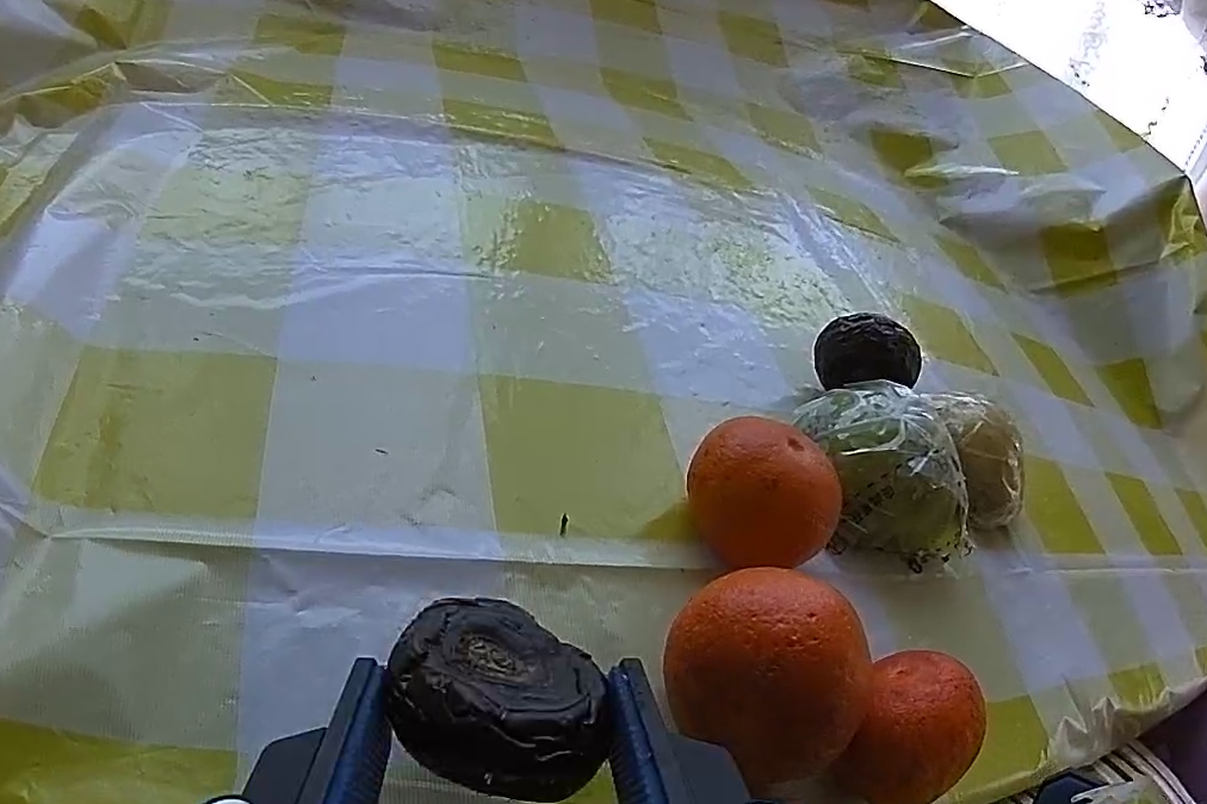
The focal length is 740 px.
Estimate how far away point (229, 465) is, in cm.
16.8
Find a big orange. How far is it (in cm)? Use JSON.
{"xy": [766, 655], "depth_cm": 12.7}
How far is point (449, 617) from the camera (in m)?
0.12
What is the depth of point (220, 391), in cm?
18.1
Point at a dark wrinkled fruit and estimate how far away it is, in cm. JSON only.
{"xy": [494, 703], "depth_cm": 10.5}
